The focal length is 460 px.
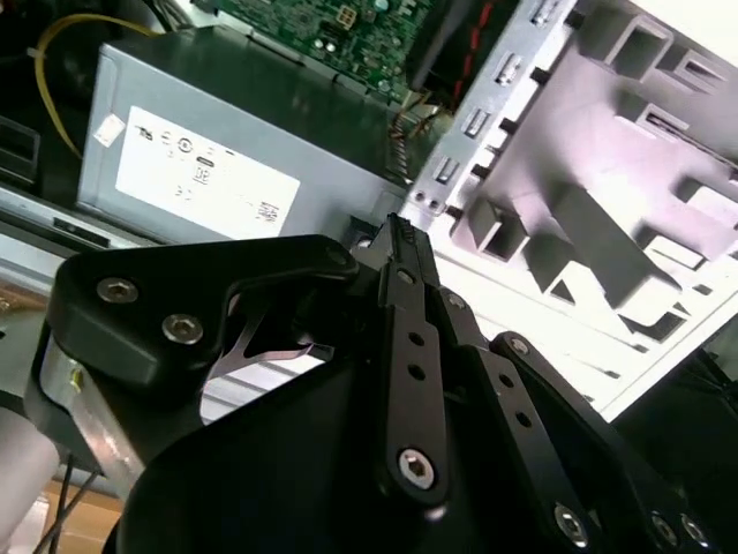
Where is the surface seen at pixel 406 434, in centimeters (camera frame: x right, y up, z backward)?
(0.6, -2.5, -7.1)

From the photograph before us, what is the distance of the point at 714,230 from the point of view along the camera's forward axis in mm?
373

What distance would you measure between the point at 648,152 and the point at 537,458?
346 mm

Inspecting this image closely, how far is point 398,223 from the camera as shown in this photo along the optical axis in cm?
16.2

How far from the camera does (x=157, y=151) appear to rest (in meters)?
0.204

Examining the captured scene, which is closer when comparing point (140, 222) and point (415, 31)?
point (140, 222)

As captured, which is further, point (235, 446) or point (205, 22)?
point (205, 22)

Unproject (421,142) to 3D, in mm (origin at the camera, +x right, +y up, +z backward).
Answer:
(31, 74, -260)

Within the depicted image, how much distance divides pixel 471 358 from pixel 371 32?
0.885ft

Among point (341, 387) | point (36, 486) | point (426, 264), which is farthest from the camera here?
point (36, 486)

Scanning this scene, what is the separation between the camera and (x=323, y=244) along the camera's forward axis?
121mm

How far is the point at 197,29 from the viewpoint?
268 millimetres

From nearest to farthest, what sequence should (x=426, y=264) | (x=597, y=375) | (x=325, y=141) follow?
(x=426, y=264), (x=325, y=141), (x=597, y=375)

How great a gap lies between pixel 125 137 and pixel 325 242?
13.5 cm

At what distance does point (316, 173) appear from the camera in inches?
8.12

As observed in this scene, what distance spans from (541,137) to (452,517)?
1.075ft

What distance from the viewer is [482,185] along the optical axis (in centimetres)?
36.6

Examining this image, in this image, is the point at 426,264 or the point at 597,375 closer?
the point at 426,264

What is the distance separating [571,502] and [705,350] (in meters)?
1.577

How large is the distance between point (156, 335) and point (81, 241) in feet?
0.596

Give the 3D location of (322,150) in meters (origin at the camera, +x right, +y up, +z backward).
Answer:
(-0.020, 0.054, -0.201)

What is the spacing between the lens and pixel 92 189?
0.214 m

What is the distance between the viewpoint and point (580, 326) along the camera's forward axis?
0.440 m
